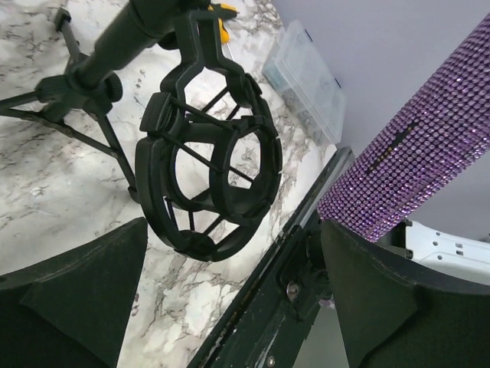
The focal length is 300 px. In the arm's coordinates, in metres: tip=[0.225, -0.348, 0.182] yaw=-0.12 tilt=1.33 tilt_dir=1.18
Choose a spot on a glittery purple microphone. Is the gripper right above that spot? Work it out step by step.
Glittery purple microphone: pixel (438, 134)
Spot straight below the gripper: (96, 253)
Gap right in the picture ≈ 0.026 m
Gap up in the picture ≈ 0.027 m
Picture right, in the arm's axes = (cos(yaw), sin(yaw)) = (cos(-0.12), sin(-0.12)) = (0.993, -0.120)
Picture up, in the arm's axes = (-sin(yaw), cos(yaw)) = (0.120, 0.993)
Move = gap right × picture right + gap up × picture up = 0.026 × (0.993, -0.120) + 0.027 × (0.120, 0.993) = (0.029, 0.024) m
Target = tip + move = (0.225, -0.348) + (0.029, 0.024) = (0.254, -0.324) m
Distance to move = √(0.029² + 0.024²) = 0.038 m
Lined up (within 0.02 m)? 0.038 ≥ 0.02, so no
